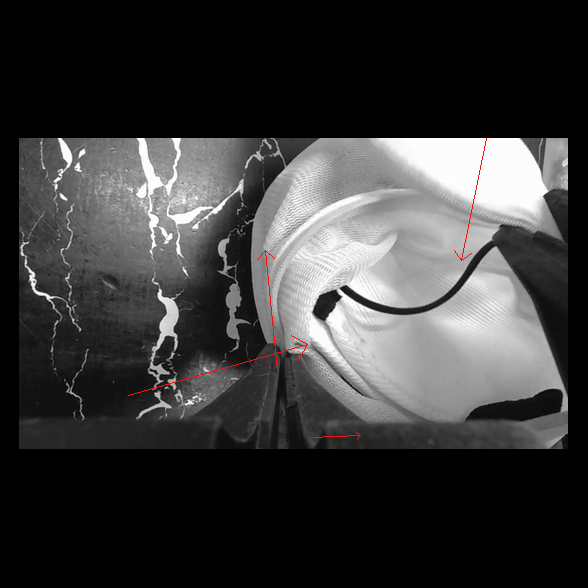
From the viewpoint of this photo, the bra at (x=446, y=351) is 16.3cm away.
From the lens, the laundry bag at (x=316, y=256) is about 13.1cm away.
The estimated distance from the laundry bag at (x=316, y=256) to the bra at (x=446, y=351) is 7.7cm.
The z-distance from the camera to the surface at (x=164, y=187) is 17.4cm.
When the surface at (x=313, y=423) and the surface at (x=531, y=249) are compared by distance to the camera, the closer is the surface at (x=313, y=423).
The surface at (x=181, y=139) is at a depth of 17.7cm.
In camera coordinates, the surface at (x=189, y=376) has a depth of 18.6cm.
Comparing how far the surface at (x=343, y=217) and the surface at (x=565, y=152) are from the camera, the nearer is the surface at (x=343, y=217).
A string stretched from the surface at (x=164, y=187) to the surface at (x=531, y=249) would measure 15.1cm.
